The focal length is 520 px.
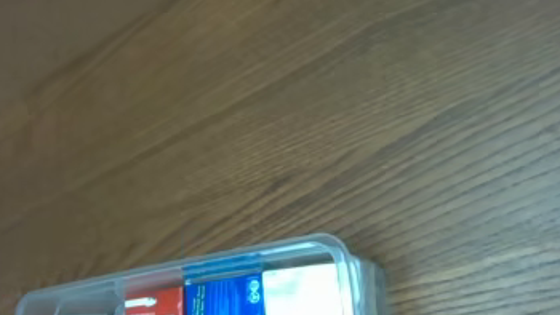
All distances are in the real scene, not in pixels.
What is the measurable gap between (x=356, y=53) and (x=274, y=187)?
0.455 feet

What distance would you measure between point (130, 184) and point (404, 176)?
1.001 ft

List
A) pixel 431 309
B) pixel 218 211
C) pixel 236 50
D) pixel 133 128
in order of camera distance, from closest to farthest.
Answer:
pixel 431 309
pixel 218 211
pixel 236 50
pixel 133 128

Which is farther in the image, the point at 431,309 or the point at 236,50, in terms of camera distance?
the point at 236,50

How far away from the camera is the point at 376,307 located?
14.71 inches

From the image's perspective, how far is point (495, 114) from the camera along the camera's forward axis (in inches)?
14.92

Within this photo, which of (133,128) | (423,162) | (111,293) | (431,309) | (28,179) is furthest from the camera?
(28,179)

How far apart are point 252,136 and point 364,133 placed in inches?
4.51

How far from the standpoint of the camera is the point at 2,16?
596 millimetres

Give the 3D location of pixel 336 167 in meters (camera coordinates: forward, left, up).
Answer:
(0.442, -0.049, -0.009)

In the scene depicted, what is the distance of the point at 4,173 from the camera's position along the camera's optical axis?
2.297 ft

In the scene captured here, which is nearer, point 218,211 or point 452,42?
point 452,42

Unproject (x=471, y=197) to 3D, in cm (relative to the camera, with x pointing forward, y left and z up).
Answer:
(37.4, -14.3, -3.0)

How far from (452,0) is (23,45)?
0.489 metres

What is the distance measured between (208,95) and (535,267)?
34.6cm

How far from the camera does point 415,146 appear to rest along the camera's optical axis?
408 millimetres

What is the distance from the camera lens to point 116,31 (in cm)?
64.0

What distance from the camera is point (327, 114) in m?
0.458

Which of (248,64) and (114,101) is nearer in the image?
(248,64)

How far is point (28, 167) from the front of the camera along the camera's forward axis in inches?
26.59

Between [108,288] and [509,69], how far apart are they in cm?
37.1

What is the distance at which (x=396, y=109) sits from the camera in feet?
1.391

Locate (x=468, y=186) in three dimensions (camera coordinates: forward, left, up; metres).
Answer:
(0.378, -0.141, -0.021)
